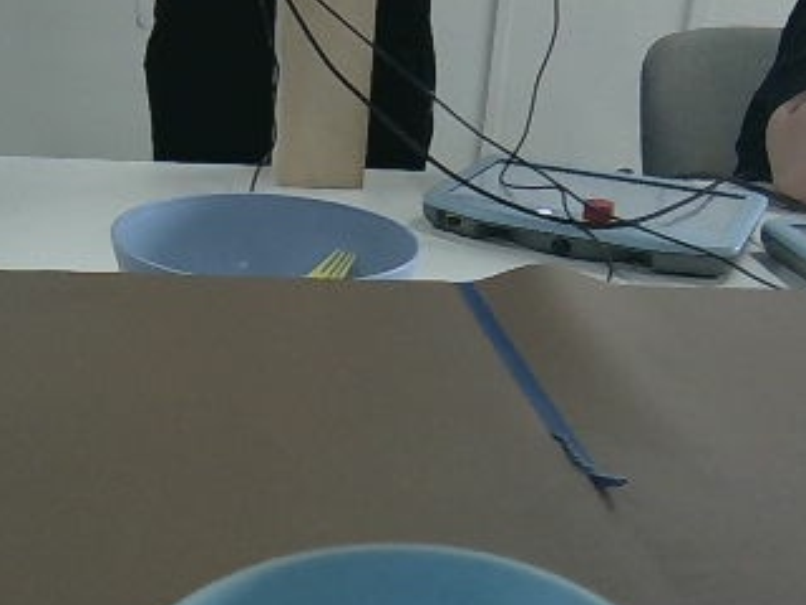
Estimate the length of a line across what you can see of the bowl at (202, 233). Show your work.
True span: about 19.6 cm
Edge pixels: (111, 233), (416, 238)
Apparent span = sqrt((416 - 111)^2 + (238 - 233)^2) = 305 px
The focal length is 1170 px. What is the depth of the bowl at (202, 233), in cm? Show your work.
Depth = focal length * true span / apparent span = 1170 * 19.6 / 305 = 75.2 cm
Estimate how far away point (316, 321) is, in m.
0.596
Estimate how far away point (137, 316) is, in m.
0.585
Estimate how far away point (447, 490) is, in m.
0.445
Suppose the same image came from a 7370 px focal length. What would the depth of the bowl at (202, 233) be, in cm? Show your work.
Depth = focal length * true span / apparent span = 7370 * 19.6 / 305 = 473.6 cm
